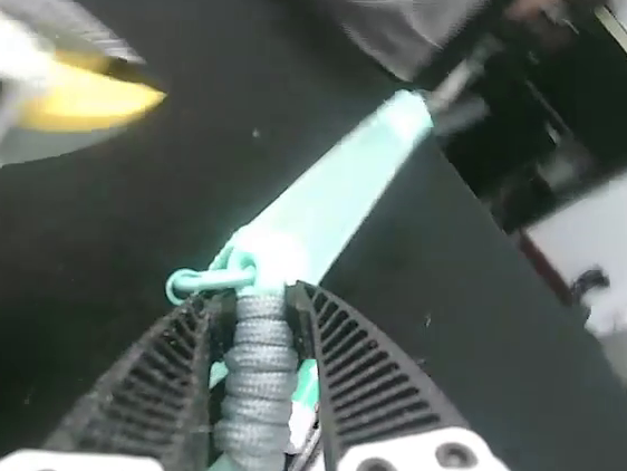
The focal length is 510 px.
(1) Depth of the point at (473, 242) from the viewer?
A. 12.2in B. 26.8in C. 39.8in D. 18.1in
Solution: D. 18.1in
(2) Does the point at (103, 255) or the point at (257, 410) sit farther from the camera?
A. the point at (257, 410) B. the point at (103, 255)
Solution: B. the point at (103, 255)
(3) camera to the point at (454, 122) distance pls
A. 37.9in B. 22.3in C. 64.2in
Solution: A. 37.9in
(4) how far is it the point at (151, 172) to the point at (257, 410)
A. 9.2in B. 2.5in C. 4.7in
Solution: A. 9.2in
